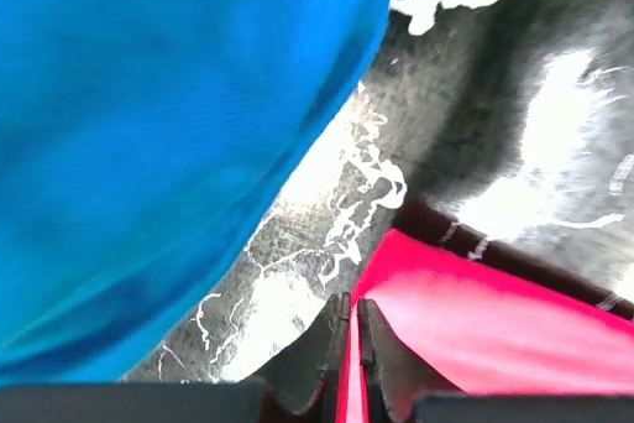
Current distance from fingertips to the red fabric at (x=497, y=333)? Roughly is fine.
6 cm.
